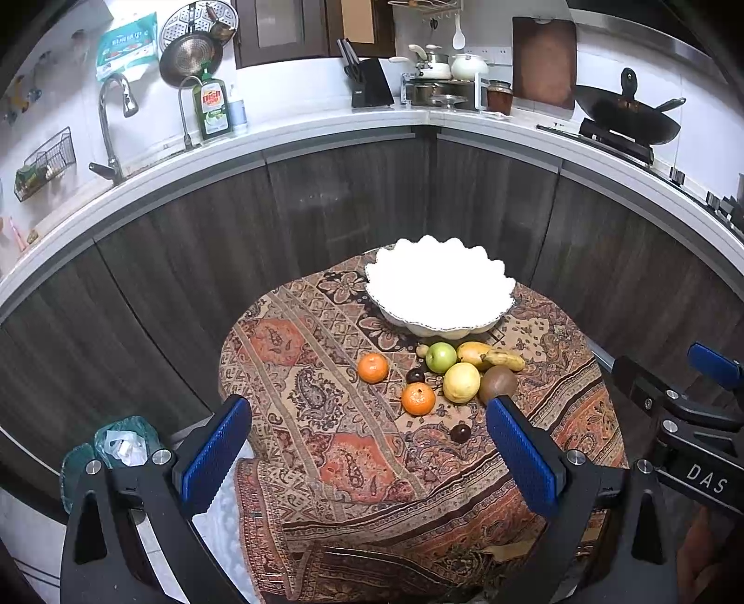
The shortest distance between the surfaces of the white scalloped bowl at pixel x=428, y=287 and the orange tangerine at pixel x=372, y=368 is 2.1 in.
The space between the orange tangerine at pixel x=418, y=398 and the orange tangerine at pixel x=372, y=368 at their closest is 1.7 in.
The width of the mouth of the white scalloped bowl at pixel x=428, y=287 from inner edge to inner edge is 10.5 in.
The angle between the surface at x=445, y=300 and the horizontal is 2°.
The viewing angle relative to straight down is 49°.
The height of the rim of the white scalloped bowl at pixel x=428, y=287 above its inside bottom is 2.3 in.
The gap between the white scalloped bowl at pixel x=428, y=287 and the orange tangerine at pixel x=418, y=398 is 3.3 in.
